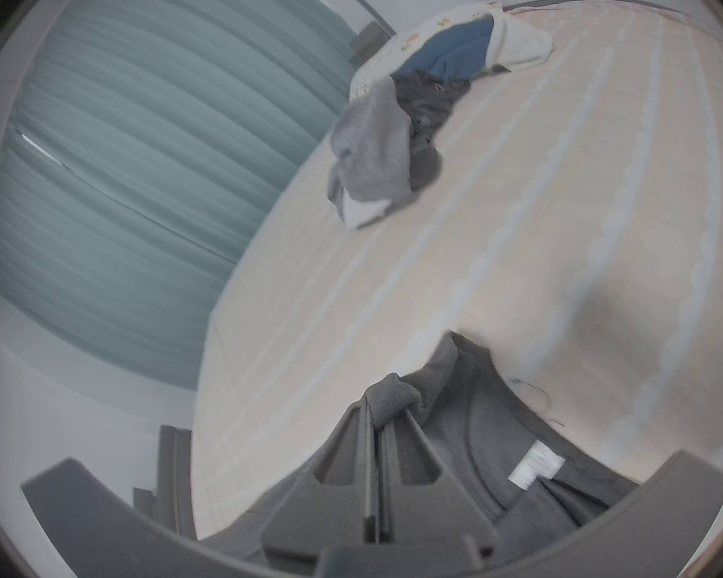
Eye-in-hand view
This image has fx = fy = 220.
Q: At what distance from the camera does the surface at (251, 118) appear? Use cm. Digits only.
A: 100.2
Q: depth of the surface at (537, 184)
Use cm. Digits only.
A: 15.2
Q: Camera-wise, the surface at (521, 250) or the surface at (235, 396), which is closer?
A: surface at (521, 250)
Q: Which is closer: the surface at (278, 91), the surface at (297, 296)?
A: surface at (297, 296)
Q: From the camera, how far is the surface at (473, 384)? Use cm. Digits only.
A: 13.1
